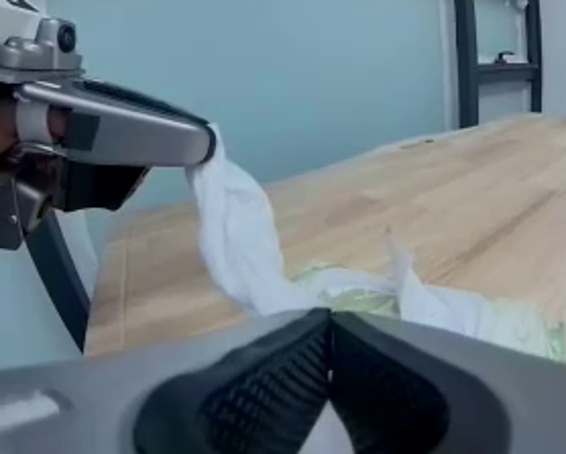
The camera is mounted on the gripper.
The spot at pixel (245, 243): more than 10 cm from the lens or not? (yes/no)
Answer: Yes
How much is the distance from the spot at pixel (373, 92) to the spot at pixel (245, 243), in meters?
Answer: roughly 1.112 m
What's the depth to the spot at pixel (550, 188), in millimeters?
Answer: Somewhere near 368 mm.
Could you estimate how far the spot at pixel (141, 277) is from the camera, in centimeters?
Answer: 35.1 cm, roughly.
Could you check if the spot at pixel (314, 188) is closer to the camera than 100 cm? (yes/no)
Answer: Yes
